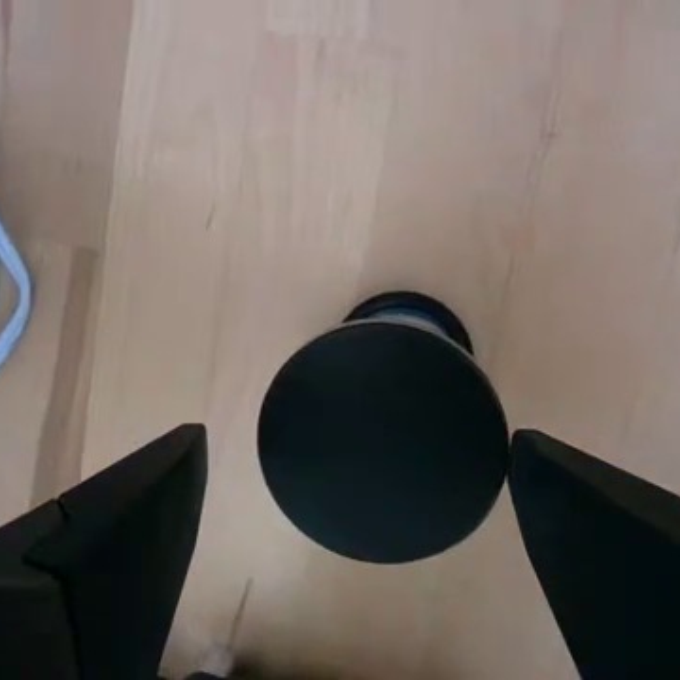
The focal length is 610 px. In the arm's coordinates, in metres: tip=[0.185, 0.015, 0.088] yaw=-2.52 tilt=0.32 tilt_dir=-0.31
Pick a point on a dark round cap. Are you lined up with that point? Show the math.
Dark round cap: at (382, 424)
Going straight down, the gripper lands at: (354, 452)
Gap right in the picture ≈ 0.004 m
Gap up in the picture ≈ 0.006 m
Picture right, in the arm's axes = (cos(yaw), sin(yaw)) = (cos(-2.52), sin(-2.52)) = (-0.813, -0.582)
Picture up, in the arm's axes = (-sin(yaw), cos(yaw)) = (0.582, -0.813)
Move = gap right × picture right + gap up × picture up = 0.004 × (-0.813, -0.582) + 0.006 × (0.582, -0.813) = (0.000, -0.007) m
New position = tip + move = (0.185, 0.015) + (0.000, -0.007) = (0.185, 0.008) m
Distance to move = √(0.000² + (-0.007)²) = 0.007 m
Lined up (within 0.02 m)? 0.007 < 0.02, so yes
